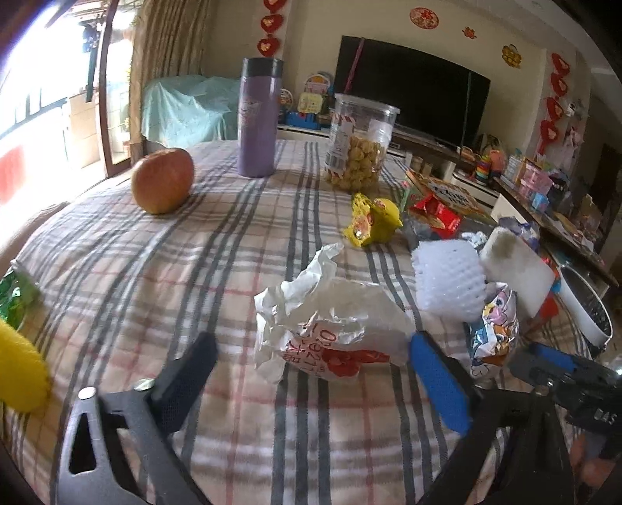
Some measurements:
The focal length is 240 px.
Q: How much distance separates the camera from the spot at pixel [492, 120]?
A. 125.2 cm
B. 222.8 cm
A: A
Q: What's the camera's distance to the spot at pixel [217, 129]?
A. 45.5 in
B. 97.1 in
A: A
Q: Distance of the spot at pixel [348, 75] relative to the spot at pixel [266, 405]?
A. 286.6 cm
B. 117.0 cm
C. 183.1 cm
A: C
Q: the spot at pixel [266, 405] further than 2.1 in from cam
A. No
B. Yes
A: B
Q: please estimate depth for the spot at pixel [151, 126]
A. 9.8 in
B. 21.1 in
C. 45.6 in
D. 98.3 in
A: C
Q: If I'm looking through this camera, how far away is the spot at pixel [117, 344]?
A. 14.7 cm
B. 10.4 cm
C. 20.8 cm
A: B
